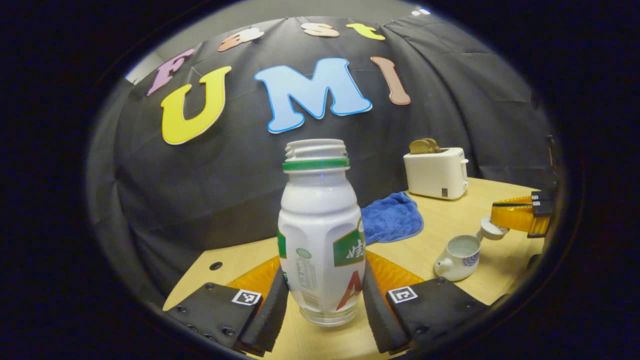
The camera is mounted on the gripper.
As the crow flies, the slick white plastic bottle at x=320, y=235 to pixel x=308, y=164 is 1.6 inches.
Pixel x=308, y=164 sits 3.2 inches from the camera.
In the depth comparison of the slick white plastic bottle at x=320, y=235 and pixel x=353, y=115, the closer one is the slick white plastic bottle at x=320, y=235.
